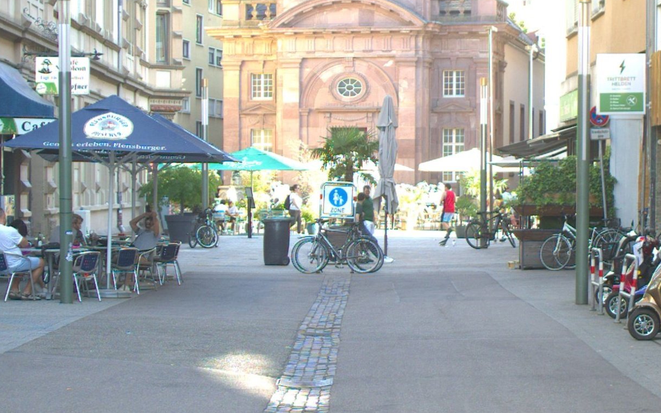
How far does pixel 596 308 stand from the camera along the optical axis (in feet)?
82.4

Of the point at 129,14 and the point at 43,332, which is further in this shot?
the point at 129,14

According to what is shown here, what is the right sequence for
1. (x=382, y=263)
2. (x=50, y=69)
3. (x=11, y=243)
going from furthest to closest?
(x=382, y=263)
(x=50, y=69)
(x=11, y=243)

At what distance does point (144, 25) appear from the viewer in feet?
167

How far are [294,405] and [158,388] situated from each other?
1.27 meters

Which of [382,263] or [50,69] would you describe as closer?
[50,69]

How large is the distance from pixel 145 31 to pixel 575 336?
31.7 m

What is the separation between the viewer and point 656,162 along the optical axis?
121 feet

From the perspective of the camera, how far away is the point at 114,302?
2615 centimetres

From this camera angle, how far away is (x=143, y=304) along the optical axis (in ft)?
86.1

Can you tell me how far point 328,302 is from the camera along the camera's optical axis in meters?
27.7

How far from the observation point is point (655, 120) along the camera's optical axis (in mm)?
36820

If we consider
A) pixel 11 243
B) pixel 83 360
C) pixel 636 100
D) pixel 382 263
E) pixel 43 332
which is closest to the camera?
pixel 83 360

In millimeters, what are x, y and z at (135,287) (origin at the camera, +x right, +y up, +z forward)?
(-3132, -1284, 29840)

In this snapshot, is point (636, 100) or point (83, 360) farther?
point (636, 100)

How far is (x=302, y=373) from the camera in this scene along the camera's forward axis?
17465 millimetres

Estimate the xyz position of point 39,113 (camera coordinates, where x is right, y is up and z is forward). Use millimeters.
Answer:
(-5009, 1587, 32111)

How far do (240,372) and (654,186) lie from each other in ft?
69.3

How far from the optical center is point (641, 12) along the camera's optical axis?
35.2 m

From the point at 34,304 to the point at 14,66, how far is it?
304 inches

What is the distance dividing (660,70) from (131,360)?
15.9 metres

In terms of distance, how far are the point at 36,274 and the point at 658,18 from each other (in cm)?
1260

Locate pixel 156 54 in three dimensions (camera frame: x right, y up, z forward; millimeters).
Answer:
(-4982, 4326, 53571)
